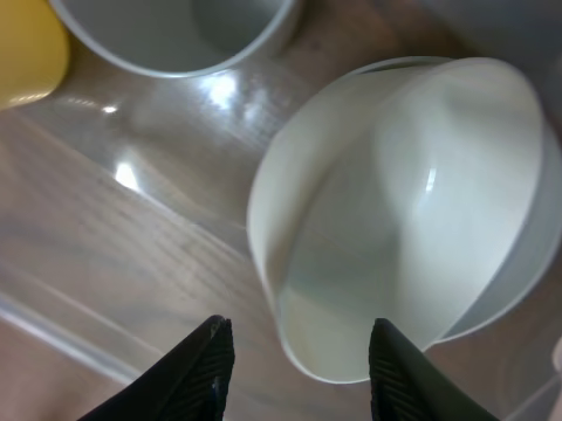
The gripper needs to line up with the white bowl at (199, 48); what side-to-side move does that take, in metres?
Best guess: 0.049 m to the left.

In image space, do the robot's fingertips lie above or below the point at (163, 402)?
In the 2D image, the robot's fingertips are above the point at (163, 402).

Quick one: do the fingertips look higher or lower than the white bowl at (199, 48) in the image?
The fingertips are lower in the image.

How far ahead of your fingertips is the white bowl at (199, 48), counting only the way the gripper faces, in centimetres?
Roughly 13.1 cm ahead of the tips.

